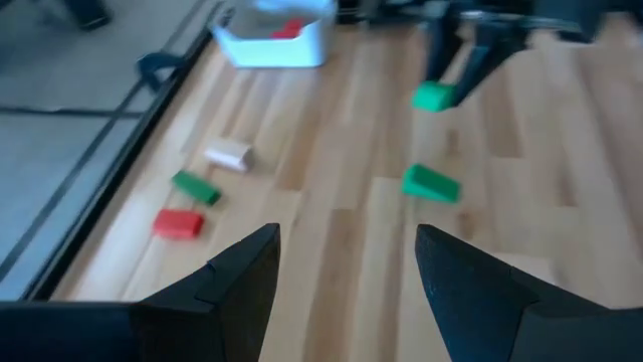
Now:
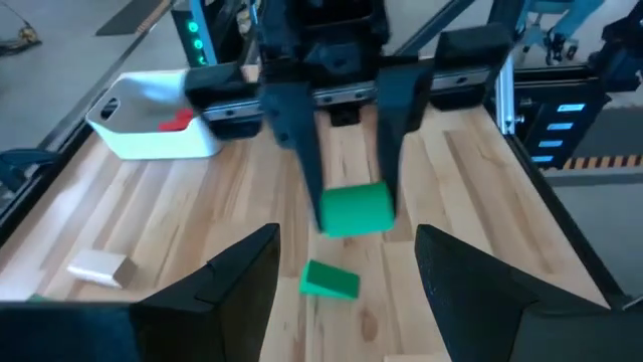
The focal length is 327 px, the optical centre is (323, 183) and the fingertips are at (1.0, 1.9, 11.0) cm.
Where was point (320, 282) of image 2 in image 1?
[424, 184]
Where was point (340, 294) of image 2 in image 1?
[441, 197]
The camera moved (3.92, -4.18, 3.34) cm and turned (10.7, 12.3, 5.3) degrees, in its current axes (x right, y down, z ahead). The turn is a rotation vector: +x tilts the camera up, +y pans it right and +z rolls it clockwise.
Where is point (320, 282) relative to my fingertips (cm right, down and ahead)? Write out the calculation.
In image 1: (424, 184)
Lens distortion: small
With the camera's turn undone = (424, 184) rotated by (-10.7, -12.3, -5.3) degrees = (354, 239)
Parallax in y = 239 - 282 = -43 px
Pixels from centre = 239 - 183 = 56 px
Depth = (focal length × move down - pixels from centre × move ahead) / parallax = (327 × (-4.18) - 56 × 3.34) / (-43) = (-1366.86 - 187.04) / (-43) = -1553.9 / (-43) = 36.1 cm
Right of the camera = (x - centre x) × depth / focal length = (320 - 323) × 36.1 / 327 = -0.3 cm
Down from the camera = (y - centre y) × depth / focal length = (282 - 183) × 36.1 / 327 = 10.9 cm
From the fingertips = (right, down, depth) - fingertips = (-0.3, 10.9, 36.1) - (1.0, 1.9, 11.0) = (-1.3, 9.0, 25.1) cm
Between the fingers? no
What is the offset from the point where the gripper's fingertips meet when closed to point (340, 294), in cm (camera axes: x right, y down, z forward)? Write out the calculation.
In image 1: (441, 197)
Lens distortion: small
With the camera's turn undone = (441, 197) rotated by (-10.7, -12.3, -5.3) degrees = (371, 250)
Parallax in y = 250 - 294 = -44 px
Pixels from centre = 250 - 183 = 67 px
Depth = (focal length × move down - pixels from centre × move ahead) / parallax = (327 × (-4.18) - 67 × 3.34) / (-44) = (-1366.86 - 223.78) / (-44) = -1590.64 / (-44) = 36.2 cm
Right of the camera = (x - centre x) × depth / focal length = (340 - 323) × 36.2 / 327 = 1.9 cm
Down from the camera = (y - centre y) × depth / focal length = (294 - 183) × 36.2 / 327 = 12.3 cm
From the fingertips = (right, down, depth) - fingertips = (1.9, 12.3, 36.2) - (1.0, 1.9, 11.0) = (0.9, 10.4, 25.2) cm
Between the fingers? no
